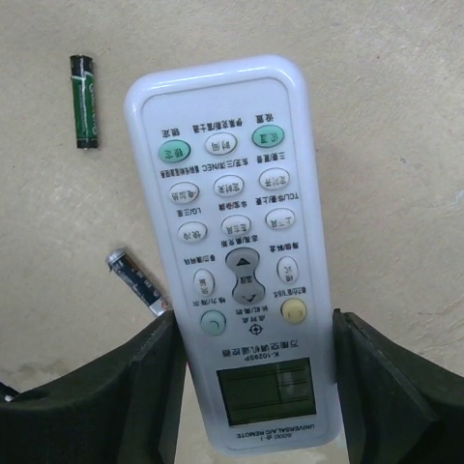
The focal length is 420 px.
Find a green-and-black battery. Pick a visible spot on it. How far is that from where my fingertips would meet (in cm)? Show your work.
Where the fingertips would meet: at (262, 312), depth: about 14.8 cm
Green-and-black battery: at (83, 101), depth: about 19.7 cm
Ahead = object depth - fingertip depth = 19.7 - 14.8 = 4.9 cm
Right of the fingertips: about -8.5 cm
Down from the fingertips: about -9.1 cm
Total distance = sqrt(ahead^2 + right^2 + down^2) = sqrt(4.9^2 + (-8.5)^2 + (-9.1)^2) = 13.4 cm
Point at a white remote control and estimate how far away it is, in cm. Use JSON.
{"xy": [229, 222], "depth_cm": 11.7}
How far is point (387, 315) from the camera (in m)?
0.220
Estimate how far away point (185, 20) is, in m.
0.198
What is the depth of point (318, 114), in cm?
20.4
